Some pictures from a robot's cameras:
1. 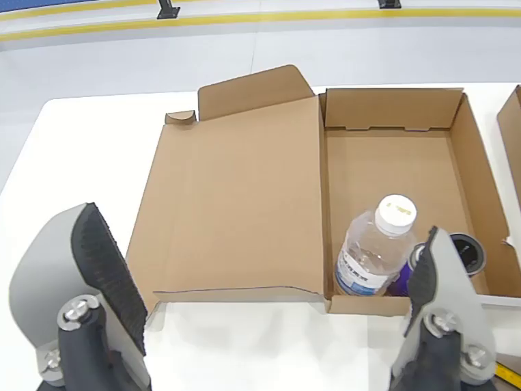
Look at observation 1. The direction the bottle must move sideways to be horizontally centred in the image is left.
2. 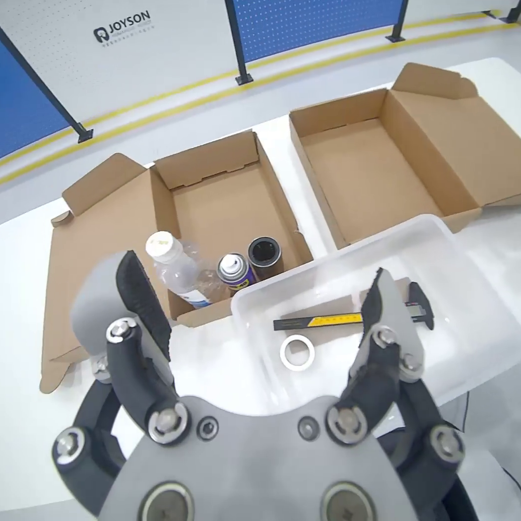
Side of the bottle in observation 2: left.
